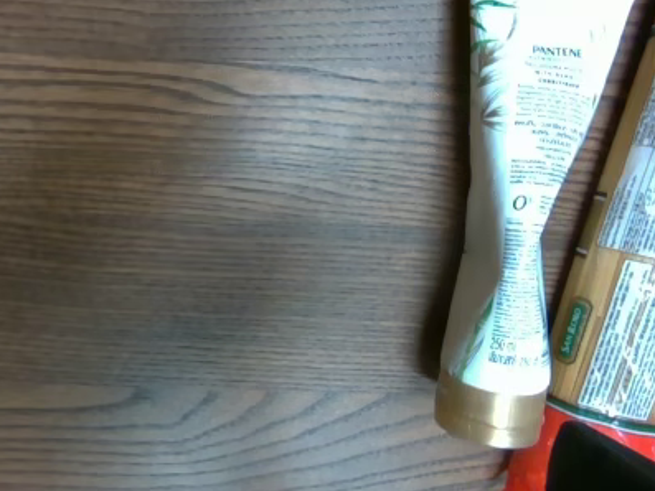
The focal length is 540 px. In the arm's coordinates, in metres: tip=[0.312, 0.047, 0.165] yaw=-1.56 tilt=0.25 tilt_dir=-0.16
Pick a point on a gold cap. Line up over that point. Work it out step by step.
Gold cap: pixel (489, 417)
Where the gripper would land: (241, 254)
Gap right in the picture: about 0.108 m
Gap up in the picture: about -0.063 m
Picture right, in the arm's axes = (cos(yaw), sin(yaw)) = (cos(-1.56), sin(-1.56)) = (0.011, -1.000)
Picture up, in the arm's axes = (-sin(yaw), cos(yaw)) = (1.000, 0.011)
Move = gap right * picture right + gap up * picture up = 0.108 * (0.011, -1.000) + (-0.063) * (1.000, 0.011) = (-0.062, -0.109) m
New position = tip + move = (0.312, 0.047) + (-0.062, -0.109) = (0.250, -0.062) m
Length of the move = sqrt((-0.062)^2 + (-0.109)^2) = 0.125 m
Lined up already (within 0.02 m)? 0.125 >= 0.02, so no
